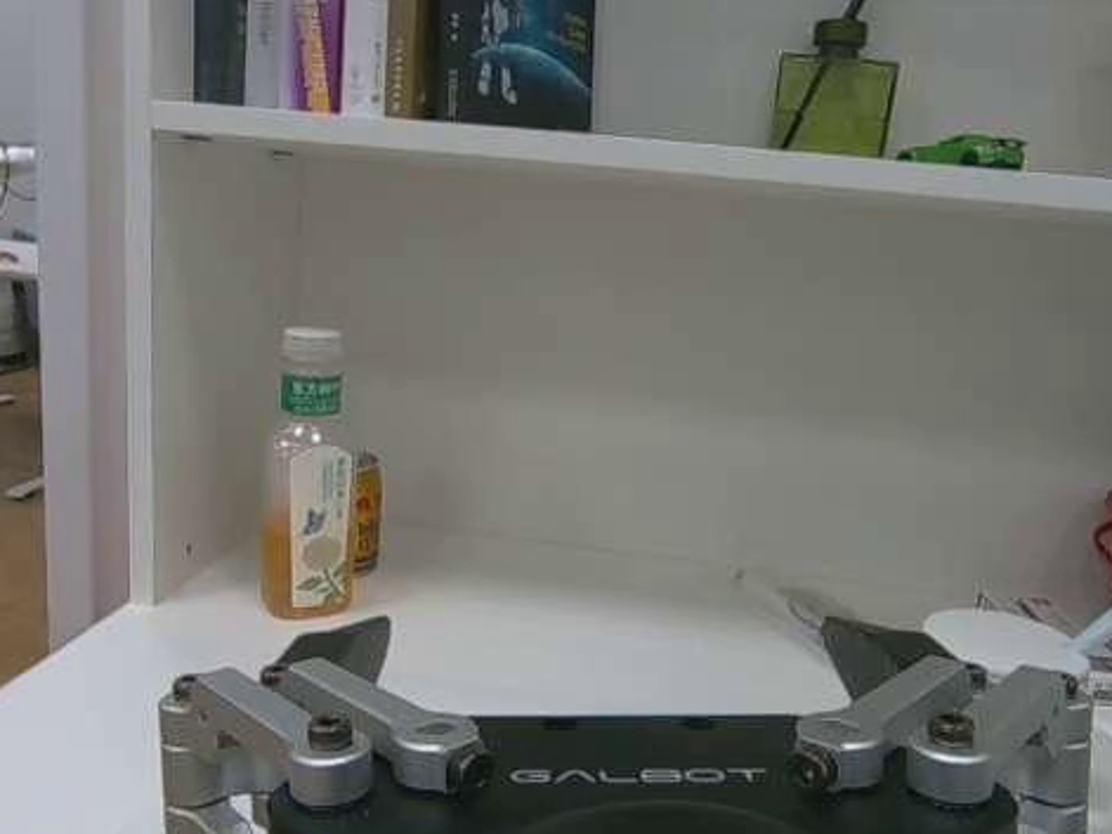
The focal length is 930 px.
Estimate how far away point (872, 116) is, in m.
0.715
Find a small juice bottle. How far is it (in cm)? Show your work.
Pixel: (308, 478)
Endpoints: (306, 329), (306, 615)
Apparent size = 615 - 329 = 286 px
Actual size ≈ 20.2 cm
Depth = focal length × actual size / apparent size = 930 × 20.2 / 286 = 65.7 cm
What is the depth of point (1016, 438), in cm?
79.0
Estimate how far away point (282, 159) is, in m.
0.782
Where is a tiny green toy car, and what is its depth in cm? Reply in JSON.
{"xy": [973, 150], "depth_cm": 50.1}
